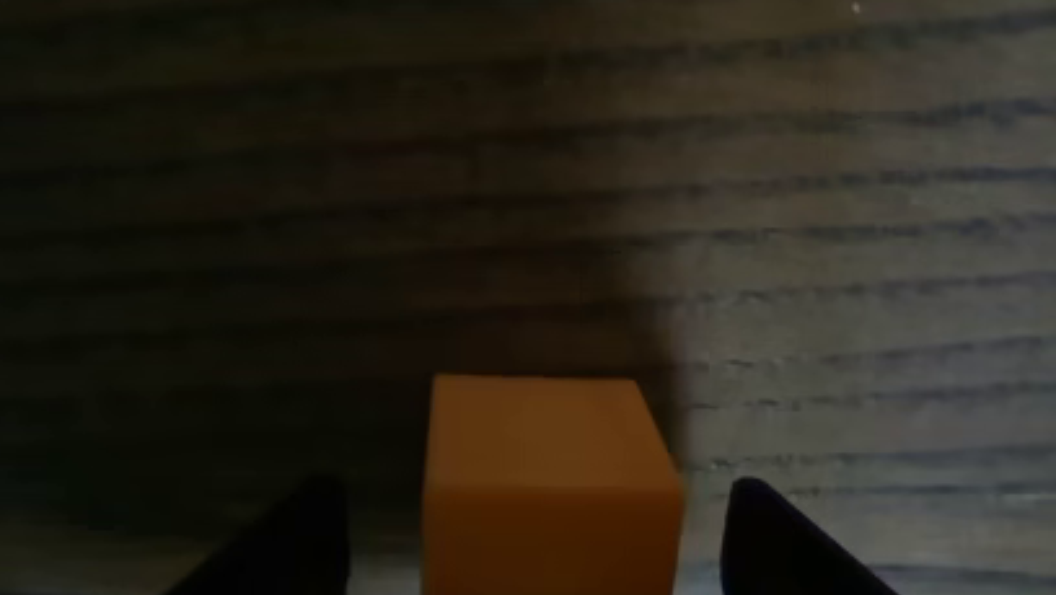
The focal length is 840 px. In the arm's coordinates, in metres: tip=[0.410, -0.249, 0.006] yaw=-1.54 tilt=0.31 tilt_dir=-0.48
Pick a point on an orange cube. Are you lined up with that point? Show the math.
Orange cube: at (550, 487)
Going straight down, the gripper lands at: (527, 527)
Gap right in the picture: about 0.000 m
Gap up in the picture: about 0.013 m
Picture right, in the arm's axes = (cos(yaw), sin(yaw)) = (cos(-1.54), sin(-1.54)) = (0.031, -1.000)
Picture up, in the arm's axes = (-sin(yaw), cos(yaw)) = (1.000, 0.031)
Move = gap right * picture right + gap up * picture up = 0.000 * (0.031, -1.000) + 0.013 * (1.000, 0.031) = (0.013, 0.000) m
Goal = tip + move = (0.410, -0.249) + (0.013, 0.000) = (0.423, -0.249) m
Length of the move = sqrt(0.013^2 + 0.000^2) = 0.013 m
Lined up (within 0.02 m)? 0.013 < 0.02, so yes
